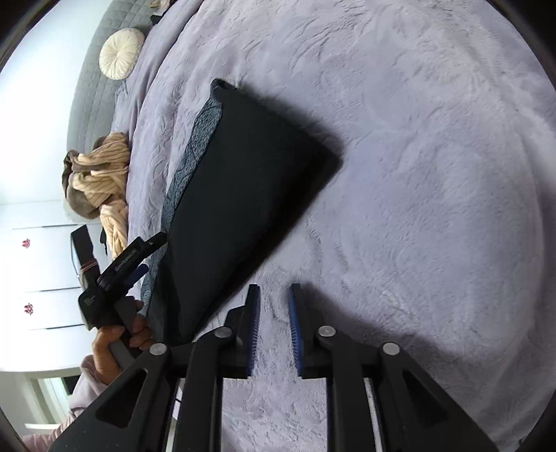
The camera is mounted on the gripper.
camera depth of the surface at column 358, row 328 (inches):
3.7
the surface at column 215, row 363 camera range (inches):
2.5
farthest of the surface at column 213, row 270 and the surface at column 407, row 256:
surface at column 213, row 270
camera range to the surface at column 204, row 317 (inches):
7.8
